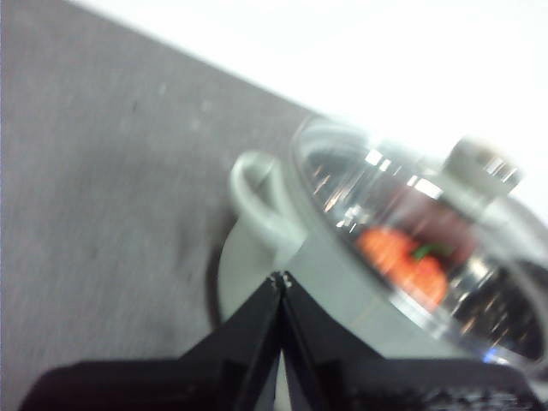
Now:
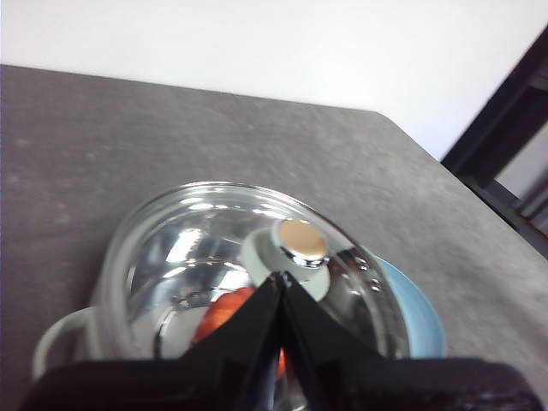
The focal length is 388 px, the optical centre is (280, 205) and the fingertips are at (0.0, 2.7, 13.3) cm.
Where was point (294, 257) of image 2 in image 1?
[485, 166]
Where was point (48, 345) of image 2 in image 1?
[242, 169]
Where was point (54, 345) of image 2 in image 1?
[248, 169]
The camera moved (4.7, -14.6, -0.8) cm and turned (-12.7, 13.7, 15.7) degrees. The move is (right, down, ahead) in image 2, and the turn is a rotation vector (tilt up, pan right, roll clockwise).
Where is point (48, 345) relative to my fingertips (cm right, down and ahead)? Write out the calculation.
Same point in image 1: (242, 169)
Lens distortion: small
Without the rotation = (242, 169) rotated by (12.7, -13.7, -15.7) degrees = (119, 102)
Disparity in y = 102 - 345 = -243 px
Pixels from centre = 102 - 205 = -103 px
Depth = (focal length * move down - pixels from centre * move ahead) / disparity = (388 * (-14.6) - (-103) * (-0.8)) / (-243) = (-5664.8 - 82.4) / (-243) = -5747.2 / (-243) = 23.7 cm
Right of the camera: about -14.1 cm
Down from the camera: about 8.4 cm
Offset = (right, down, depth) - fingertips = (-14.1, 8.4, 23.7) - (0.0, 2.7, 13.3) = (-14.1, 5.7, 10.4) cm
Is that point where the fingertips would close? no
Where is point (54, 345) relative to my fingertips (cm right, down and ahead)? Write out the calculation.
Same point in image 1: (248, 169)
Lens distortion: small
Without the rotation = (248, 169) rotated by (12.7, -13.7, -15.7) degrees = (126, 100)
Disparity in y = 100 - 345 = -245 px
Pixels from centre = 100 - 205 = -105 px
Depth = (focal length * move down - pixels from centre * move ahead) / disparity = (388 * (-14.6) - (-105) * (-0.8)) / (-245) = (-5664.8 - 84) / (-245) = -5748.8 / (-245) = 23.5 cm
Right of the camera = (x - centre x) * depth / focal length = (54 - 280) * 23.5 / 388 = -13.7 cm
Down from the camera = (y - centre y) * depth / focal length = (345 - 205) * 23.5 / 388 = 8.5 cm
Offset = (right, down, depth) - fingertips = (-13.7, 8.5, 23.5) - (0.0, 2.7, 13.3) = (-13.7, 5.8, 10.2) cm
Is that point where the fingertips would close? no
